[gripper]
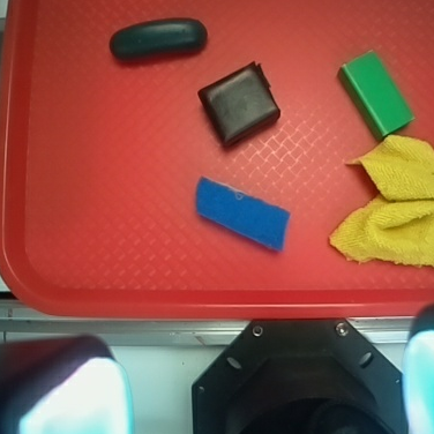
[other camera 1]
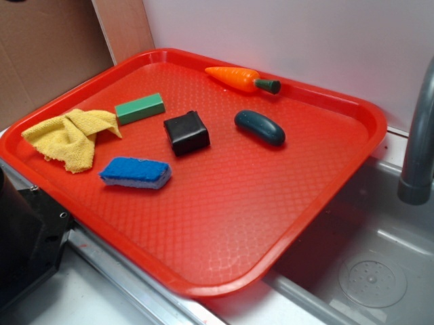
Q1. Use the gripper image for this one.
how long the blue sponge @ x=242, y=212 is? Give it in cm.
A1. 6.5

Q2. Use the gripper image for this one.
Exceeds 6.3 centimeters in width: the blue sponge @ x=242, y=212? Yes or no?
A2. no

